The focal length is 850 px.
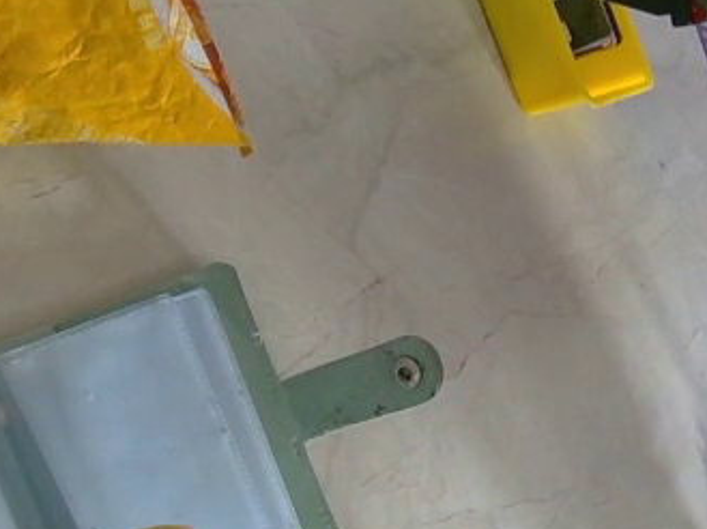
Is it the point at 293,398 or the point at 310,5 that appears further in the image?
the point at 310,5

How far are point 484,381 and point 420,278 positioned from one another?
0.174ft

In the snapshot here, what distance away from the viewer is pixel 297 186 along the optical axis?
0.992 feet

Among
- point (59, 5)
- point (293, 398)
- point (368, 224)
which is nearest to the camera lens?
point (59, 5)

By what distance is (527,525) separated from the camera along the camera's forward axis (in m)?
0.344

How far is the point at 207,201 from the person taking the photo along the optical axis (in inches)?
10.74

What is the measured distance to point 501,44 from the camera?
425 millimetres

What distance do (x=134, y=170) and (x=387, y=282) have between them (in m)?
0.107

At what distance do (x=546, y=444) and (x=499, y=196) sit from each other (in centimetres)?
11.5

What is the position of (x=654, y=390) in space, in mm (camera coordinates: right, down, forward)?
(167, 70, 454)

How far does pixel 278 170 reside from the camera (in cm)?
29.7

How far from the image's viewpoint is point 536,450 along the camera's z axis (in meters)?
0.361

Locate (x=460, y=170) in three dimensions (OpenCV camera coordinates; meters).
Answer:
(0.049, -0.042, 0.375)

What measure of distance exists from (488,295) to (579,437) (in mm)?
85

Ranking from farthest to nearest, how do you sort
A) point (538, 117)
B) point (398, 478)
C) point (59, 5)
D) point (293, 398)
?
point (538, 117) → point (398, 478) → point (293, 398) → point (59, 5)

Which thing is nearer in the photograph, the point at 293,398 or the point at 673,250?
the point at 293,398

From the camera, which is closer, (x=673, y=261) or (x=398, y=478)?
(x=398, y=478)

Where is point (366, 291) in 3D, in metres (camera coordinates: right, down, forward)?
(0.005, 0.010, 0.313)

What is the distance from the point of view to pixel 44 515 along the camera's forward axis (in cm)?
20.5

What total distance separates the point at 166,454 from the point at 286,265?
0.082 m

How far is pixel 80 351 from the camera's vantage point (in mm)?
222

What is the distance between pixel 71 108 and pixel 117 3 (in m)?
0.027

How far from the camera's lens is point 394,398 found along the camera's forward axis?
25.6cm
